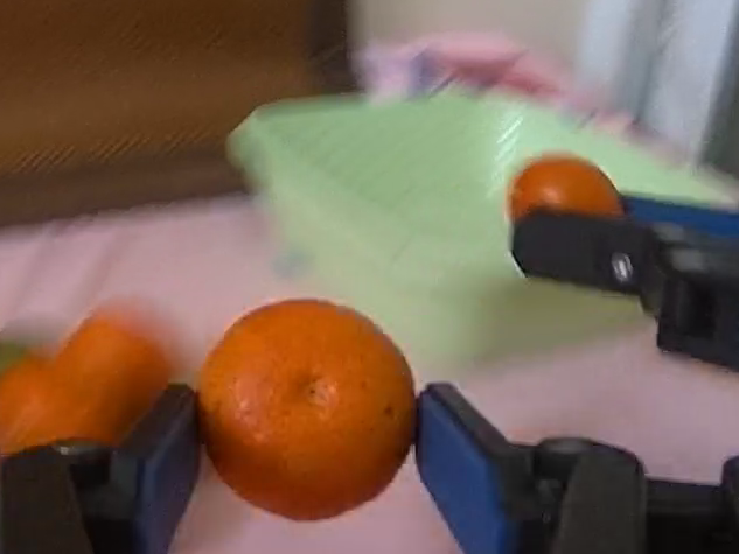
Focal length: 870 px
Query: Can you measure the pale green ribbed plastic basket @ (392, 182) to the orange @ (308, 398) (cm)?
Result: Approx. 30.6 centimeters
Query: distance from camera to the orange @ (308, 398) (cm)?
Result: Approx. 14.2 centimeters
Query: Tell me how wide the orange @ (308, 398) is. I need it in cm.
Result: Approx. 3.7 centimeters
